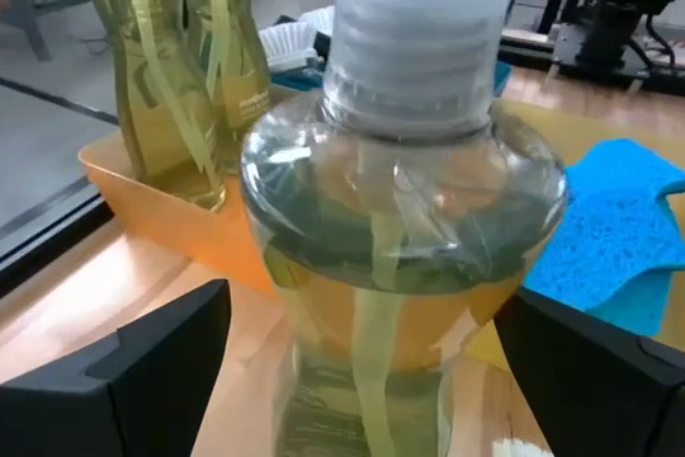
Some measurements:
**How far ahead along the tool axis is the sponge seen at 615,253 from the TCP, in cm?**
15.5 centimetres

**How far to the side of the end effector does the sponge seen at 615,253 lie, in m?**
right: 0.178 metres

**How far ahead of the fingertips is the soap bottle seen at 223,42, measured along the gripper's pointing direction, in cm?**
26.5 centimetres

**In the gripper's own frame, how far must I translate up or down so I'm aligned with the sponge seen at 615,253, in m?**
down: 0.051 metres

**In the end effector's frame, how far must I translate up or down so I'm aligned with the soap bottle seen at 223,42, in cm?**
up: 8.6 centimetres

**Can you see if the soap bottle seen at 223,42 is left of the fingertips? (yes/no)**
yes

